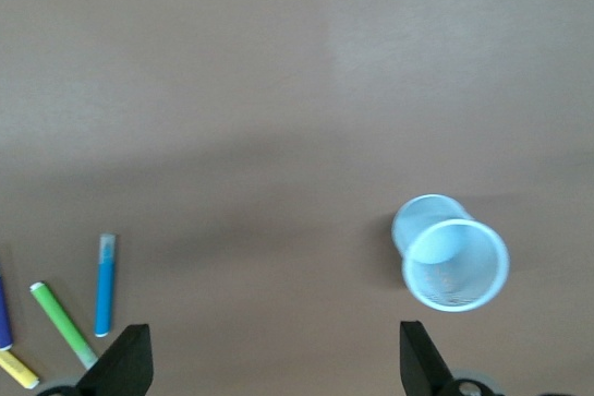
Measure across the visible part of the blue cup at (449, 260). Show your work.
Actual size ~ 12.7 cm
Endpoints: (395, 217), (494, 295)
Apparent size = sqrt((494 - 395)**2 + (295 - 217)**2) = 126 px
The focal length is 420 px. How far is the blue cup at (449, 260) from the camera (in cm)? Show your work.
Distance from the camera = focal length * actual size / apparent size = 420 * 12.7 / 126 = 42.3 cm
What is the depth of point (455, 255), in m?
0.465
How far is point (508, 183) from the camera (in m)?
0.455
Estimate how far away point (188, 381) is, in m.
0.533
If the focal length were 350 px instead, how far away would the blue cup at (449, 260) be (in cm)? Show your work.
Distance from the camera = focal length * actual size / apparent size = 350 * 12.7 / 126 = 35.3 cm
